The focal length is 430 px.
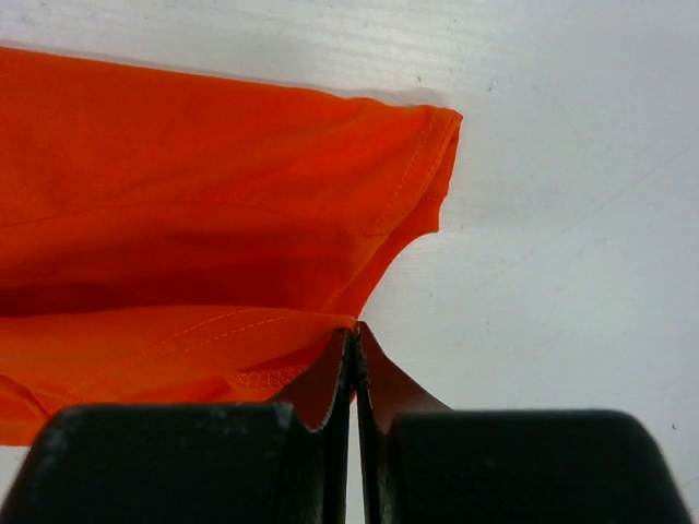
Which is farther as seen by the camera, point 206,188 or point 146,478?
point 206,188

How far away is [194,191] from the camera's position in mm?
195

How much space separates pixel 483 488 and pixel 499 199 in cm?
21.5

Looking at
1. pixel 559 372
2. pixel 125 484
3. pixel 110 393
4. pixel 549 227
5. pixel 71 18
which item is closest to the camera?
pixel 125 484

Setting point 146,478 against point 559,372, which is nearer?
point 146,478

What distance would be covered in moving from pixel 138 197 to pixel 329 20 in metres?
0.11

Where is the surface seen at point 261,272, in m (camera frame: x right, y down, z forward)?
(-0.049, 0.002, 0.216)

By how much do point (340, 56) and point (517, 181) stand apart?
110mm

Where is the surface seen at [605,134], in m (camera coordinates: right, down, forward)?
(0.129, -0.070, 0.221)

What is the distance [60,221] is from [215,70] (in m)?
0.10

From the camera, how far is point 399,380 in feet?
0.31

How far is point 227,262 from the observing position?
21.2cm

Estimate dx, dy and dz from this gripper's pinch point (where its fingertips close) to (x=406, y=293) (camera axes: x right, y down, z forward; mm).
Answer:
(29, -4, 94)

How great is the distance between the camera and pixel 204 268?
0.21 m

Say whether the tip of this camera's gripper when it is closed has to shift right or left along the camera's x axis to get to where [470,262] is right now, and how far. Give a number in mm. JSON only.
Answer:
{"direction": "right", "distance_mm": 64}

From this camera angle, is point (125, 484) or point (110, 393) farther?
point (110, 393)

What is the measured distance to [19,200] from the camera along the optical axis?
0.19 meters

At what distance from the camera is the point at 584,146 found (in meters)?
0.22

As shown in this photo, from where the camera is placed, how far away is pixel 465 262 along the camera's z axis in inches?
9.49

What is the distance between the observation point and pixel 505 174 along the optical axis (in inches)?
8.73

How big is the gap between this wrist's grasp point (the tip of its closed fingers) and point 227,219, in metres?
0.09

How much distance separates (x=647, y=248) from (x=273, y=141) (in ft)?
0.74

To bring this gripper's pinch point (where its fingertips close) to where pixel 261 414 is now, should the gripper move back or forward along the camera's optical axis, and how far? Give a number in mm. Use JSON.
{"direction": "back", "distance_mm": 116}

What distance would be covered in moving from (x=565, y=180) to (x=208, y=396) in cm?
22.2

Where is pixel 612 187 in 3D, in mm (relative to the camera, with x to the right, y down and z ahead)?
(140, -45, 235)

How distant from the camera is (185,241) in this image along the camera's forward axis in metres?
0.20

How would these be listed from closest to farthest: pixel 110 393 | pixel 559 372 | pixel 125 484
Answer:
pixel 125 484 < pixel 110 393 < pixel 559 372
